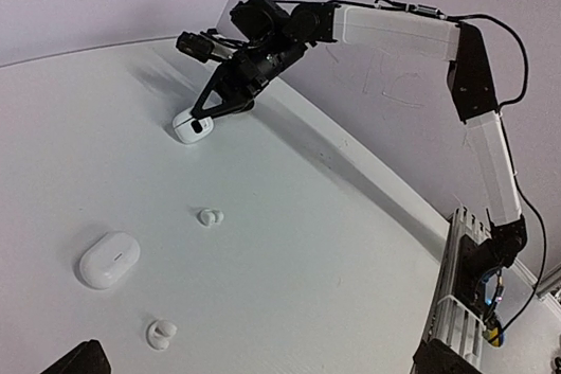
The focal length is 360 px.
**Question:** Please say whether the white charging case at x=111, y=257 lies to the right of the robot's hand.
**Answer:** no

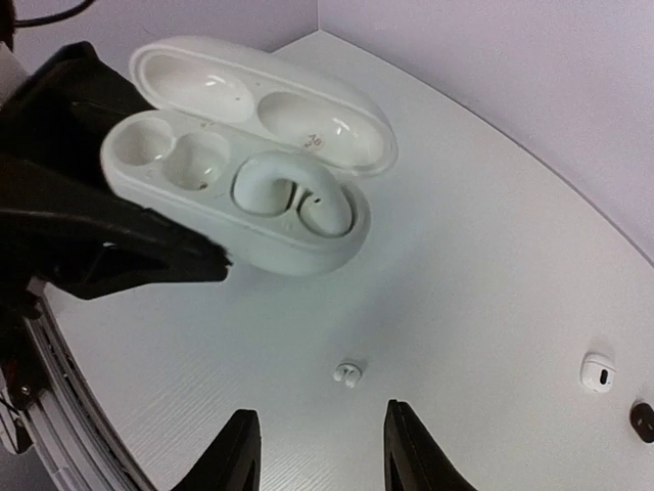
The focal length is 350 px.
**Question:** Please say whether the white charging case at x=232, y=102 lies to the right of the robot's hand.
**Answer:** no

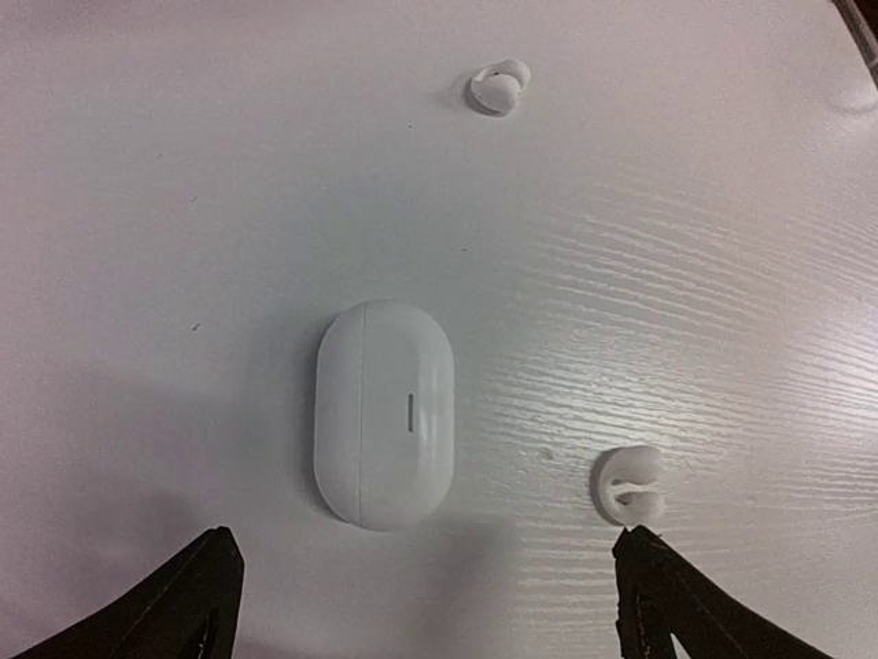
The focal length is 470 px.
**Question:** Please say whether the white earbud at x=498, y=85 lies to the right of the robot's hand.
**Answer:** yes

